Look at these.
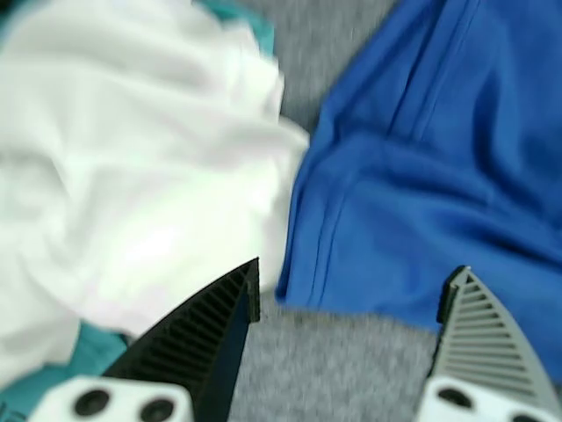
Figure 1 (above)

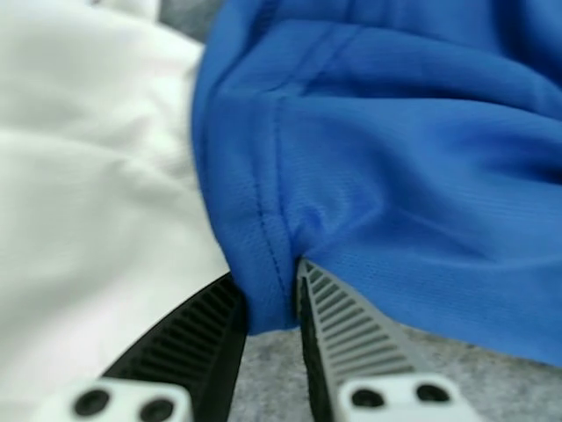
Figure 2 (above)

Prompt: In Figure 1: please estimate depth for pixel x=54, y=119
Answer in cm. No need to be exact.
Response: approx. 14 centimeters

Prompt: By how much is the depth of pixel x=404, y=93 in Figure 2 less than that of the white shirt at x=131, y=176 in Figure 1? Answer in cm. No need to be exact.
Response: 3 centimeters

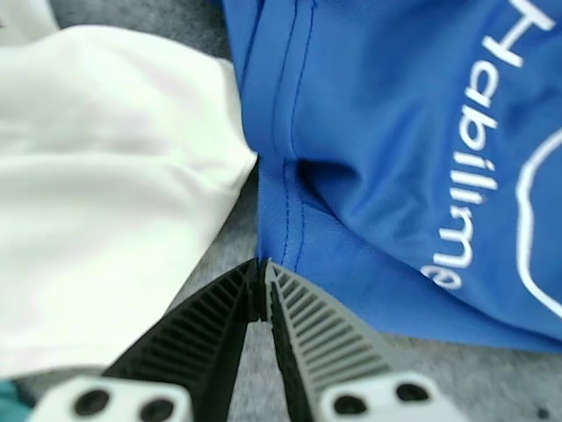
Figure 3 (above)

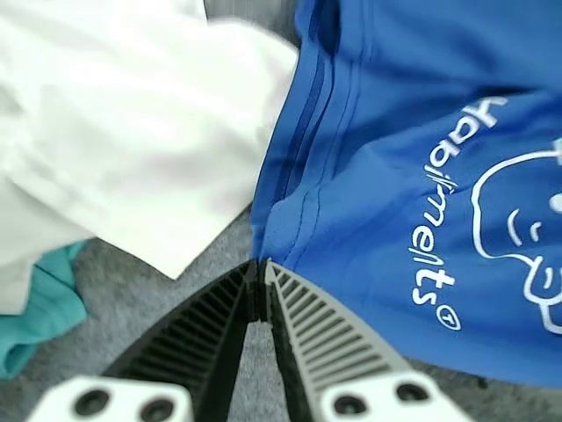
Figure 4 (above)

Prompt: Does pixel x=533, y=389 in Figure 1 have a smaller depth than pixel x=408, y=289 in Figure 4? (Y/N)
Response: Y

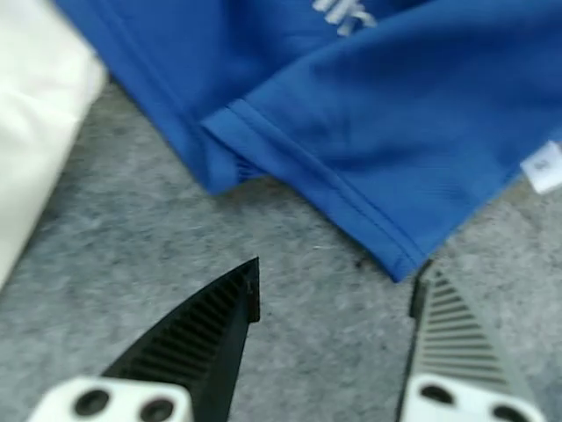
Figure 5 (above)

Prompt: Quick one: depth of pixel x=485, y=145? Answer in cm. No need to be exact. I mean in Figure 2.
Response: approx. 13 centimeters

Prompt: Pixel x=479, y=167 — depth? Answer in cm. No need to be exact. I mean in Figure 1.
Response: approx. 21 centimeters

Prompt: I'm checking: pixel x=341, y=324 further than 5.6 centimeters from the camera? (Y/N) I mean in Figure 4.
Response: Y

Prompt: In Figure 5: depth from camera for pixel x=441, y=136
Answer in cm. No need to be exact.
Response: approx. 16 centimeters

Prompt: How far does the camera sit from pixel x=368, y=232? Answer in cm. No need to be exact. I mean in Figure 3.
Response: approx. 15 centimeters

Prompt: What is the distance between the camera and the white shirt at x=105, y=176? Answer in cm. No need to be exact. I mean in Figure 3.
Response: approx. 14 centimeters

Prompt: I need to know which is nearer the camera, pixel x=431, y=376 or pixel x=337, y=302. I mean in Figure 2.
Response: pixel x=431, y=376

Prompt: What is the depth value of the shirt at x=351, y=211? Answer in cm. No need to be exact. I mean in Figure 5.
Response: approx. 17 centimeters

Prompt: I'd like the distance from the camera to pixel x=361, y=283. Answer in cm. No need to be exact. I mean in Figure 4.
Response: approx. 20 centimeters

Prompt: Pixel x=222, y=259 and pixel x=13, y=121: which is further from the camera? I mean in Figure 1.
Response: pixel x=222, y=259

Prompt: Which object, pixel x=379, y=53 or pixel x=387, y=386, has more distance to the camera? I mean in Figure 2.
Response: pixel x=379, y=53

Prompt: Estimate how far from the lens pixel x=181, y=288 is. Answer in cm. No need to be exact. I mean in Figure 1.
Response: approx. 18 centimeters

